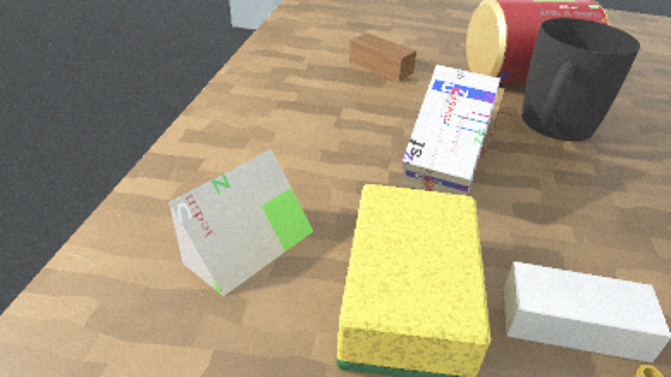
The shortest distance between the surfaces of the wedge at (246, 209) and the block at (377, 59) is 20.5cm.
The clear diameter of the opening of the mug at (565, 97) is 7.2cm.
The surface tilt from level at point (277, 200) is 52°.
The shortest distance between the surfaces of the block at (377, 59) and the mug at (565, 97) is 10.6cm.
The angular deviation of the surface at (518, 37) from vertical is 29°.
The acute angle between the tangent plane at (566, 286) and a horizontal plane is 0°.
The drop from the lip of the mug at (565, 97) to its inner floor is 7.3cm.
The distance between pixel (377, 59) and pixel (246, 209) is 24.5cm.
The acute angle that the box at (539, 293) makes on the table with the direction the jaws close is 8°.
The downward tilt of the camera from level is 38°.
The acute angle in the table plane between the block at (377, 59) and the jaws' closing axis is 34°.
